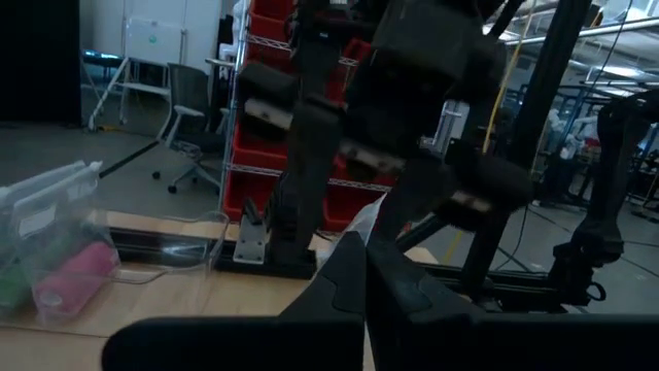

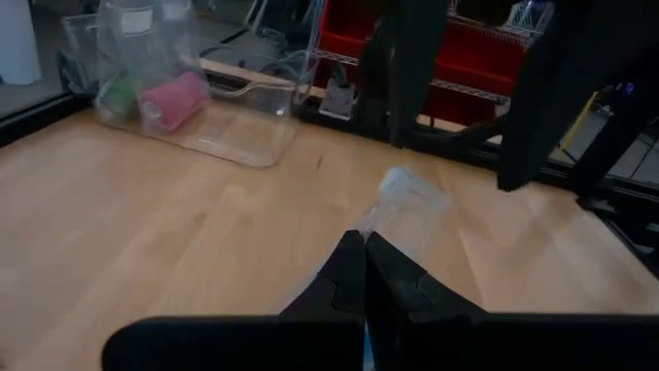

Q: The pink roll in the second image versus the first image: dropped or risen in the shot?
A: risen
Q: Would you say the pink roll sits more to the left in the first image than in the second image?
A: yes
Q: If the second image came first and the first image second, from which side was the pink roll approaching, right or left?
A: right
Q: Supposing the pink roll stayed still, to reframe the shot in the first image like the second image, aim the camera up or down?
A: down
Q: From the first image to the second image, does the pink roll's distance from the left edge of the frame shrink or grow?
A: grow
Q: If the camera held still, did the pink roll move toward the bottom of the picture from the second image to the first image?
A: yes
